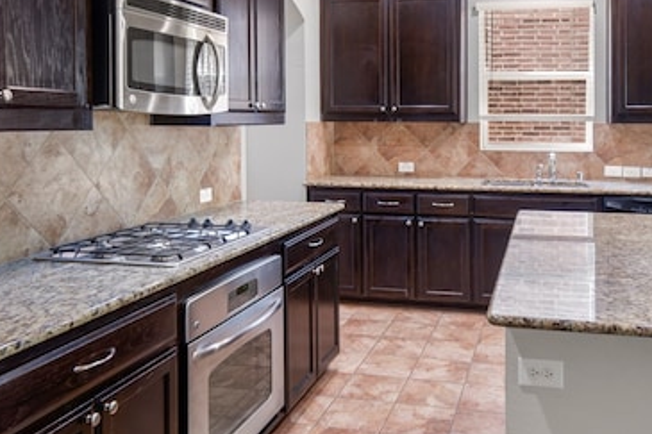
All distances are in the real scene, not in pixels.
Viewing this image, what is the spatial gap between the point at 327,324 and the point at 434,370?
776 mm

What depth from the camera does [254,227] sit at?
13.2 feet

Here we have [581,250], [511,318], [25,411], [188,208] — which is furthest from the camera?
[188,208]

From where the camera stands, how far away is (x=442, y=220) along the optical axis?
22.2ft

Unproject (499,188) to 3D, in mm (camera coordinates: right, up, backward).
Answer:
(1199, 197, -6668)

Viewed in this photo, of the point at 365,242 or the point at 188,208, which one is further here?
the point at 365,242

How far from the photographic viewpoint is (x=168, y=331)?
9.09 ft

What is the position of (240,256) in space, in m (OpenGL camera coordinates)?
(-0.32, -0.15, -3.46)

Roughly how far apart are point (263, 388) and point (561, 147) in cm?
423

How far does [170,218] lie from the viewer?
169 inches

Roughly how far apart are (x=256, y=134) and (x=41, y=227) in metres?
3.94

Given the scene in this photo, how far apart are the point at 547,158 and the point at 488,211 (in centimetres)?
91

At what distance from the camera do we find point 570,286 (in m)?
2.76

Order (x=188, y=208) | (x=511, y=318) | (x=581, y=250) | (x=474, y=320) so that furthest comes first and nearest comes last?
1. (x=474, y=320)
2. (x=188, y=208)
3. (x=581, y=250)
4. (x=511, y=318)

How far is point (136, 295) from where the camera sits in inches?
97.8

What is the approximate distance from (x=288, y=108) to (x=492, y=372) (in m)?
2.75

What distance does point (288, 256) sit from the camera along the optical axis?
406 cm

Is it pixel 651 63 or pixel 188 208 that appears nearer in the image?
pixel 188 208

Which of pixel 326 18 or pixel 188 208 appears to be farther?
pixel 326 18

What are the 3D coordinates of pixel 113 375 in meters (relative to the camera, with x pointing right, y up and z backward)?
(-0.56, -0.42, -2.40)

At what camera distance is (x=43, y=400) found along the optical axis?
2022mm

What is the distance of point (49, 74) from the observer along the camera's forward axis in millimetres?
2601

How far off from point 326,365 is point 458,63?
302cm
